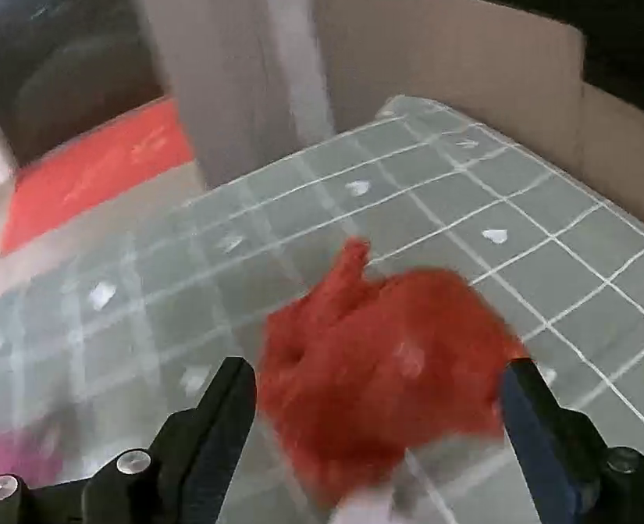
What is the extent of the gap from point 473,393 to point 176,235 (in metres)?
0.251

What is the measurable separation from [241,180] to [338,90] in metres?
0.385

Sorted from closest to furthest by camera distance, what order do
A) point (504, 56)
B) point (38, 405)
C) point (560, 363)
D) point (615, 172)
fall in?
point (560, 363), point (38, 405), point (615, 172), point (504, 56)

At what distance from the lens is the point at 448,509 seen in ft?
0.573

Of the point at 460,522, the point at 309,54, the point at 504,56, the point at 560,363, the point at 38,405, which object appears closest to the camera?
the point at 460,522

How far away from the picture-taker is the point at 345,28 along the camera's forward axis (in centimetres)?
57.8

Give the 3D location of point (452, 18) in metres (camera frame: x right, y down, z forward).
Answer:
(0.111, -0.215, 0.373)

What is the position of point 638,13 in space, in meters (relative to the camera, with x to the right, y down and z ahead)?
(0.172, -0.137, 0.196)

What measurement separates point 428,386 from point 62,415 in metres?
0.214

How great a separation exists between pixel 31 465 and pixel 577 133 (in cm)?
41.5

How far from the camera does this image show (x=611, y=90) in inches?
9.79

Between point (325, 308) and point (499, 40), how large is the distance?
278 mm

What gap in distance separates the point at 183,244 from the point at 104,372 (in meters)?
0.112

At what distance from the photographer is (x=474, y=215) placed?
30.2cm

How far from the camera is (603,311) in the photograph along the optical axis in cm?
22.5

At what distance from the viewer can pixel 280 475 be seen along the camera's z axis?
201mm

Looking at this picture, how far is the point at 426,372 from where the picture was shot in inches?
6.30

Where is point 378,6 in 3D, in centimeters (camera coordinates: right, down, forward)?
(5.8, -28.3, 47.8)

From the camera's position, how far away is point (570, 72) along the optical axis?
0.280 metres

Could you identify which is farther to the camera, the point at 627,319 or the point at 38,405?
the point at 38,405

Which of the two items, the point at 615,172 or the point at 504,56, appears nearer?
the point at 615,172

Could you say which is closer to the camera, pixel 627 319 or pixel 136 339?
pixel 627 319

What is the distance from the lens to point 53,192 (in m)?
1.671
